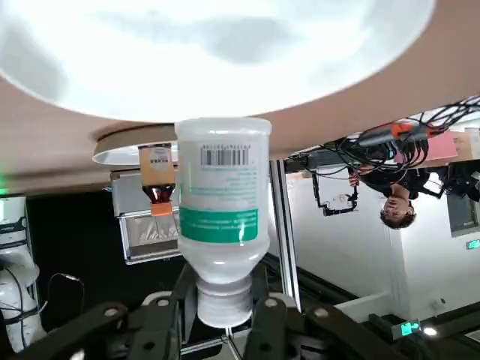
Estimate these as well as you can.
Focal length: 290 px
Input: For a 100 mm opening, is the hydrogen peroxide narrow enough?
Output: yes
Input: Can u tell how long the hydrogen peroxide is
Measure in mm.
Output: My estimate is 99 mm.
